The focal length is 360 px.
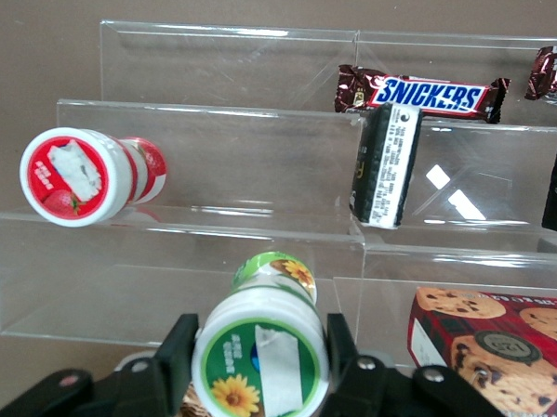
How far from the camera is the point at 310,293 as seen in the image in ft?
0.665

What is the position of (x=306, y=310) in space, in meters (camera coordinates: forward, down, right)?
(0.145, 0.041, 0.011)

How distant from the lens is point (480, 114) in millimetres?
297

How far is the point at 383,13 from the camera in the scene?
333 millimetres

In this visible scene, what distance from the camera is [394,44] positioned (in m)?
0.337

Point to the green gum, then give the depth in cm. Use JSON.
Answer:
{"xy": [260, 352], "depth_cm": 13.6}

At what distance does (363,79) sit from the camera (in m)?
0.303

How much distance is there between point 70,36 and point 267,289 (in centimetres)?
34.9

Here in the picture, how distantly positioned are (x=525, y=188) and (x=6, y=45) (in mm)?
505

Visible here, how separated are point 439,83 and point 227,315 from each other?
26.4 cm

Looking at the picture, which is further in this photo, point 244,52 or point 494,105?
point 244,52

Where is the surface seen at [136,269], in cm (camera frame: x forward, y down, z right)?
(24.7, 4.2, -9.8)

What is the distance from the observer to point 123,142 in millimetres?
230

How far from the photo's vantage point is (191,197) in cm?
32.6

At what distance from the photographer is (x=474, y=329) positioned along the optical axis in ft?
0.545

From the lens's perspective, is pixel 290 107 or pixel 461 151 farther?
pixel 290 107

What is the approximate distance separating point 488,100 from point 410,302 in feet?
0.626

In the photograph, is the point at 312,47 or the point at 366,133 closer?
the point at 366,133
